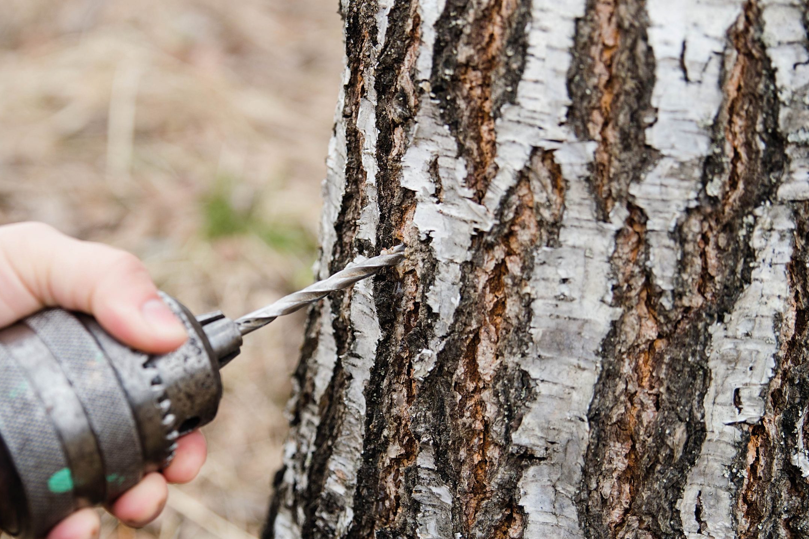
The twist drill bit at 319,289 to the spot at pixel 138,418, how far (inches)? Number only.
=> 2.5
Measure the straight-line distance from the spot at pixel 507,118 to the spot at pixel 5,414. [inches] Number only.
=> 5.8
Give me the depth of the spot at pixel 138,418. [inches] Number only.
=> 10.8
